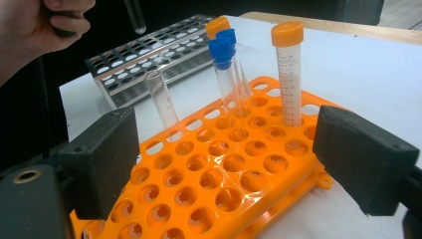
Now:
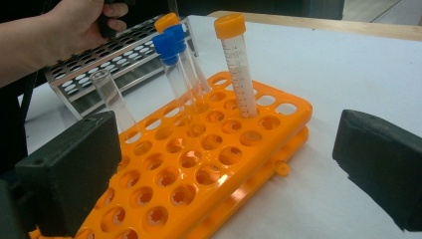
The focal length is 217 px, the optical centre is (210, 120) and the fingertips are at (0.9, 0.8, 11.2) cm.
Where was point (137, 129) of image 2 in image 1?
[178, 128]
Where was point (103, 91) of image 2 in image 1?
[153, 91]
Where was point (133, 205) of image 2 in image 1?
[178, 204]
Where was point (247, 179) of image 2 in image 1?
[290, 191]
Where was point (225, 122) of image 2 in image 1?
[268, 129]
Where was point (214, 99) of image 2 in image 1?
[254, 103]
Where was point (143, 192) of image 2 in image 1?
[183, 191]
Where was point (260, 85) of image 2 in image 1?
[304, 93]
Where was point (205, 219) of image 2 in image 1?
[248, 227]
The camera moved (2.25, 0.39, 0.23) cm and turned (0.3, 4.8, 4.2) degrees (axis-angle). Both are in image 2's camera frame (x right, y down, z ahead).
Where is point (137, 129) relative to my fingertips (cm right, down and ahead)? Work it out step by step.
In image 1: (178, 128)
Lens distortion: small
Corrected for the turn = (178, 128) rotated by (-0.3, -4.8, -4.2) degrees = (160, 132)
Parallax in x = 160 - 137 = 23 px
Pixels from centre = 160 - 210 = -50 px
Depth = (focal length × move right - pixels from centre × move ahead) / parallax = (217 × 2.25 - (-50) × 0.23) / 23 = (488.25 - (-11.5)) / 23 = 499.75 / 23 = 21.7 cm
Right of the camera = (x - centre x) × depth / focal length = (137 - 210) × 21.7 / 217 = -7.3 cm
Down from the camera = (y - centre y) × depth / focal length = (129 - 120) × 21.7 / 217 = 0.9 cm
Offset = (right, down, depth) - fingertips = (-7.3, 0.9, 21.7) - (0.9, 0.8, 11.2) = (-8.2, 0.1, 10.5) cm
Between the fingers? no
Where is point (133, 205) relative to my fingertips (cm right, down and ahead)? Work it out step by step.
In image 1: (178, 204)
Lens distortion: small
Corrected for the turn = (178, 204) rotated by (-0.3, -4.8, -4.2) degrees = (166, 209)
Parallax in x = 166 - 133 = 33 px
Pixels from centre = 166 - 210 = -44 px
Depth = (focal length × move right - pixels from centre × move ahead) / parallax = (217 × 2.25 - (-44) × 0.23) / 33 = (488.25 - (-10.12)) / 33 = 498.37 / 33 = 15.1 cm
Right of the camera = (x - centre x) × depth / focal length = (133 - 210) × 15.1 / 217 = -5.4 cm
Down from the camera = (y - centre y) × depth / focal length = (205 - 120) × 15.1 / 217 = 5.9 cm
Offset = (right, down, depth) - fingertips = (-5.4, 5.9, 15.1) - (0.9, 0.8, 11.2) = (-6.3, 5.1, 3.9) cm
Between the fingers? no
